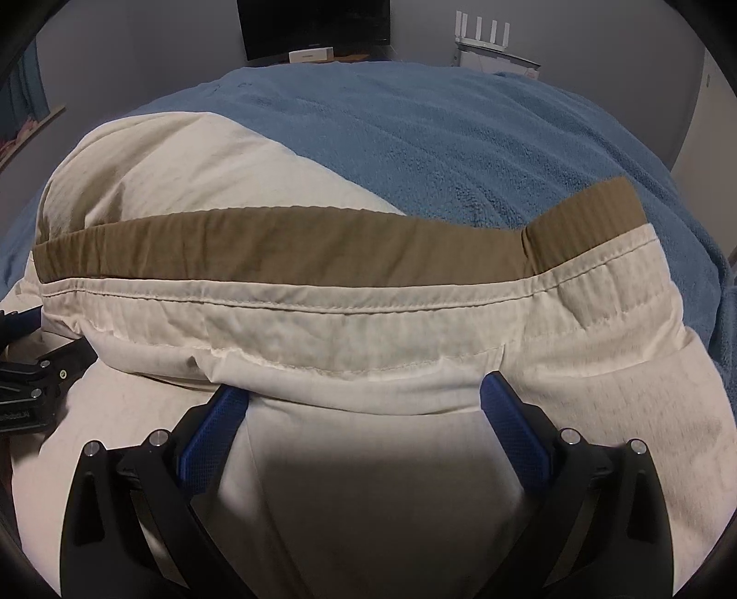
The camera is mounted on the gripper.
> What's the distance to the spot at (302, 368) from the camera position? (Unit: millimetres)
Around 110 mm.
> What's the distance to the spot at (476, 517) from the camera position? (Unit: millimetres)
Around 77 mm.
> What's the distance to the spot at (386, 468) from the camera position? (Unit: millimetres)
Around 92 mm.
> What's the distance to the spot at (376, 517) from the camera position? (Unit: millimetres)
Around 81 mm.
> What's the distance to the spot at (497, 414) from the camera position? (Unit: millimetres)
Around 91 mm.
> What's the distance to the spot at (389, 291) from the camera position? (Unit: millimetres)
Around 113 mm.
